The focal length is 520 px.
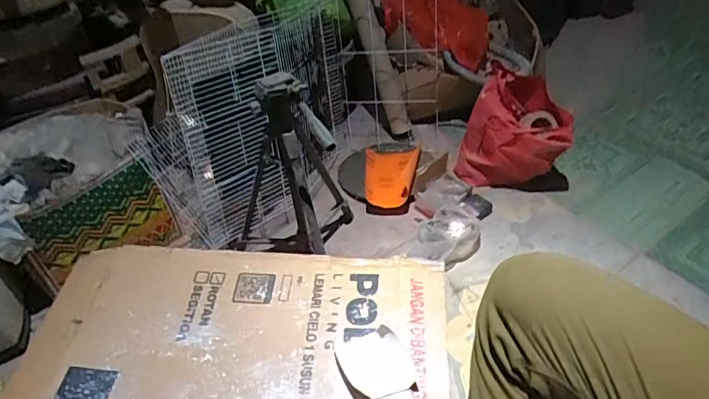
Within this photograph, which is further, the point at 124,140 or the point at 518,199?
the point at 518,199

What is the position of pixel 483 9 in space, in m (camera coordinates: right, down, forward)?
(0.435, -0.642, 1.740)

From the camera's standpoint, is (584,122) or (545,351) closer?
(545,351)

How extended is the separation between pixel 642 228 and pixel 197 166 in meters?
1.116

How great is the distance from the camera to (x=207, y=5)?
4.033 ft

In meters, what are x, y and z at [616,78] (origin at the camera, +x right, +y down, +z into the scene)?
(0.887, -0.410, 1.742)

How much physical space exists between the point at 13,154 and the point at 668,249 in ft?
5.215

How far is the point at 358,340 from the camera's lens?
646mm

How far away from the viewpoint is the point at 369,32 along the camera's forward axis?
148.2 cm

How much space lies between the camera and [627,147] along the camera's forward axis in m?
1.577

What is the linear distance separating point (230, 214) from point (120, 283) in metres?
0.554

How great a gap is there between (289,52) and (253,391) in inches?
34.04

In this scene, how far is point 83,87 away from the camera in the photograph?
4.338 feet

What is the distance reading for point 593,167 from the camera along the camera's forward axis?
4.995 feet

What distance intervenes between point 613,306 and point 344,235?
887 millimetres

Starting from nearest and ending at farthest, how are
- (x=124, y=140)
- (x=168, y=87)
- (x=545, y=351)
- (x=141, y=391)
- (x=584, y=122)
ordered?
(x=545, y=351), (x=141, y=391), (x=168, y=87), (x=124, y=140), (x=584, y=122)

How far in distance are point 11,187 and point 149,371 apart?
2.509 ft

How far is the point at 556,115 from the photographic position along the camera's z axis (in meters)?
1.339

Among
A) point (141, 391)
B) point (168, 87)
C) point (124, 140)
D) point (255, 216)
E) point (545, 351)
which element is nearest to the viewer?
point (545, 351)

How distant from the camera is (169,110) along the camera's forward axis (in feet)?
3.555

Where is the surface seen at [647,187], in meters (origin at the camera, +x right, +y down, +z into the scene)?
(0.819, -0.034, 1.441)

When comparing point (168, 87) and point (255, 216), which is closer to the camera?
point (168, 87)

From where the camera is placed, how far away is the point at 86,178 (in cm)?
112.3
